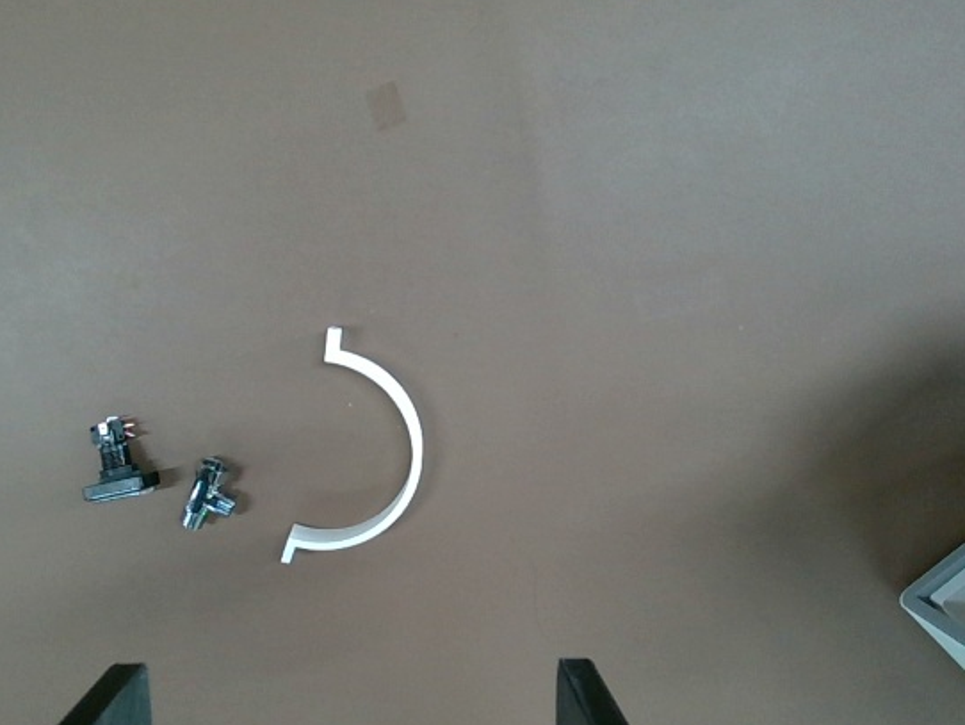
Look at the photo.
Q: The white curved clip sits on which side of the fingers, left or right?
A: Measured against the claw, the white curved clip lies left.
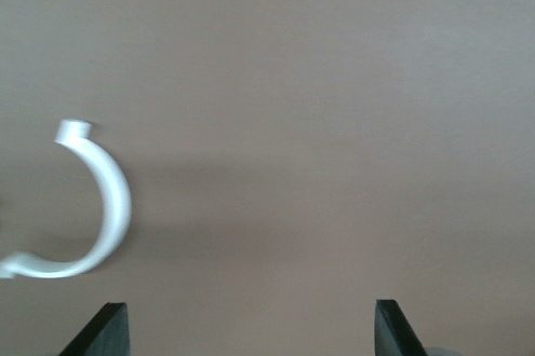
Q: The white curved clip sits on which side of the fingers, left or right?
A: Measured against the claw, the white curved clip lies left.
